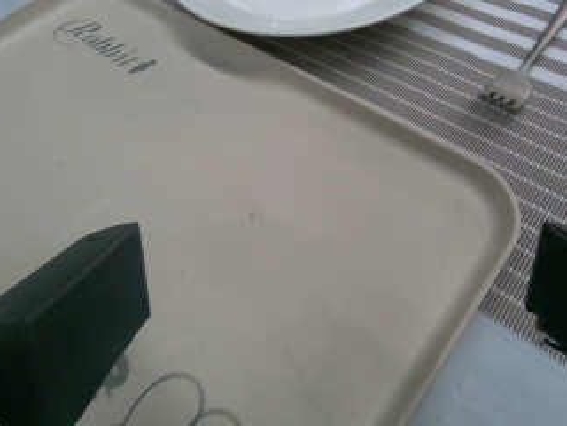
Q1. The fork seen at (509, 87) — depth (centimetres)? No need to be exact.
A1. 22 cm

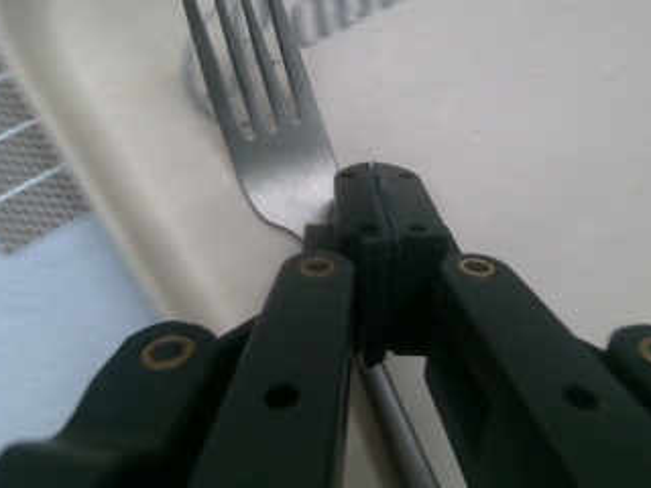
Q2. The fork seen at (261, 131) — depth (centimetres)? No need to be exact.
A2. 11 cm

